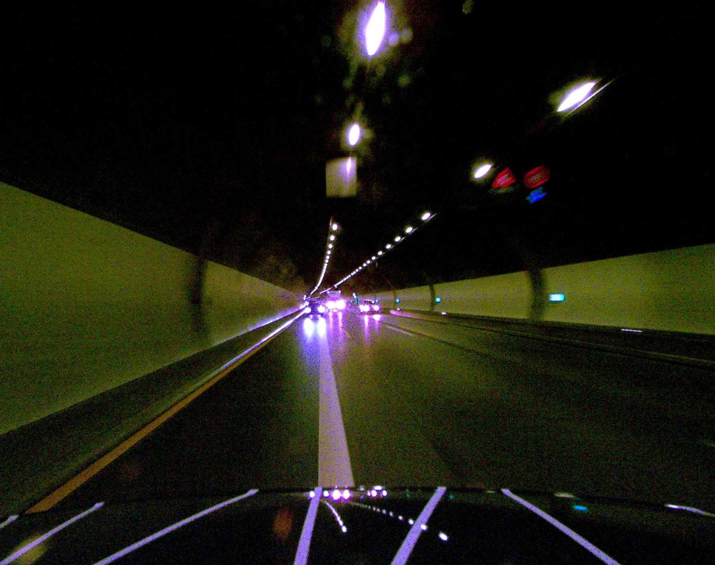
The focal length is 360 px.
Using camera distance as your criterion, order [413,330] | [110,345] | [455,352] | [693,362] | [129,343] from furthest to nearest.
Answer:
1. [413,330]
2. [455,352]
3. [693,362]
4. [129,343]
5. [110,345]

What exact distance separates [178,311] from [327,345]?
565 cm

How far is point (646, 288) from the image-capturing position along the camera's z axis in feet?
51.8

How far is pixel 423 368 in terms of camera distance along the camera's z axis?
8555mm

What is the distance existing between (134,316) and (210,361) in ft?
9.66

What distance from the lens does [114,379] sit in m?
6.01

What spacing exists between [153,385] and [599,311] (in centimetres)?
1884

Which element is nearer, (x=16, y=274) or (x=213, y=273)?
(x=16, y=274)

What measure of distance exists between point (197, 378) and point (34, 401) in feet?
11.1

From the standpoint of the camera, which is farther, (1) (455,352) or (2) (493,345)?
(2) (493,345)

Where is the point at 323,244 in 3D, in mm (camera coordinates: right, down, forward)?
(-3728, -3819, 37174)

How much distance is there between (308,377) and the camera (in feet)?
25.9

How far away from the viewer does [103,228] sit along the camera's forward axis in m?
6.04

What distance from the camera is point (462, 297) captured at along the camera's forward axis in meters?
34.4

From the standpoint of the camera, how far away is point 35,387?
170 inches

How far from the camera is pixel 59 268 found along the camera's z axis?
509 cm

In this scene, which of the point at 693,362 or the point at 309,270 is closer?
the point at 693,362

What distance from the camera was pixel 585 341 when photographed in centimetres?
1096

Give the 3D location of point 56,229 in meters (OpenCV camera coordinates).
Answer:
(-4.44, -0.78, 4.95)

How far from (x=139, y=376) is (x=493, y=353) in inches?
356

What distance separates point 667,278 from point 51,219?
18714mm

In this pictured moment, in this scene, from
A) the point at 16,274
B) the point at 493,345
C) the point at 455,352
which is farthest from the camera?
the point at 493,345

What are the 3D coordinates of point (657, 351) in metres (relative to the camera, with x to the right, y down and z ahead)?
(6.49, 1.56, 8.73)
